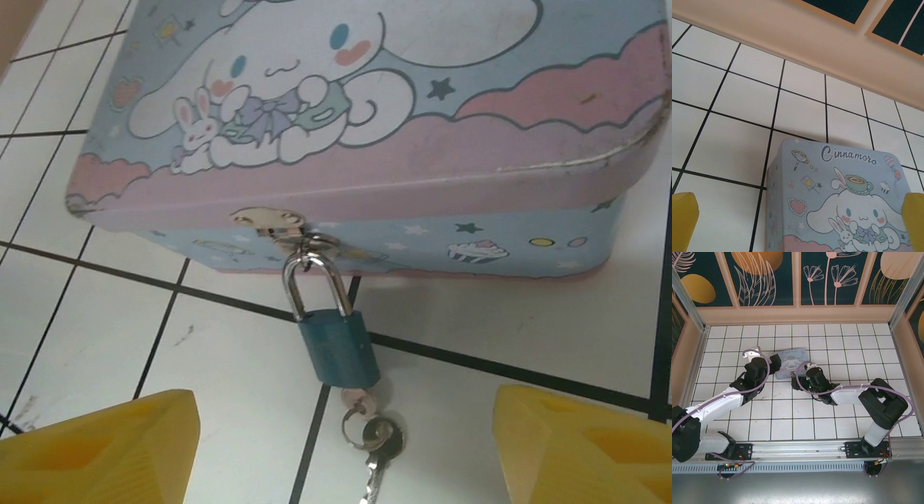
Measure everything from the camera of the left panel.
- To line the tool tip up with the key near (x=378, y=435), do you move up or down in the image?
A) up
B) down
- B)
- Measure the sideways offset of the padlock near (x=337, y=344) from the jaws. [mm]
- left by 2mm
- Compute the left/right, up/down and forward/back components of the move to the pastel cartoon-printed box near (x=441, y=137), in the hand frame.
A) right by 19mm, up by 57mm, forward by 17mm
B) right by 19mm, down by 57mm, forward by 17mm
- A)
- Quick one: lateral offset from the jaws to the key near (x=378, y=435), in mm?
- right by 12mm
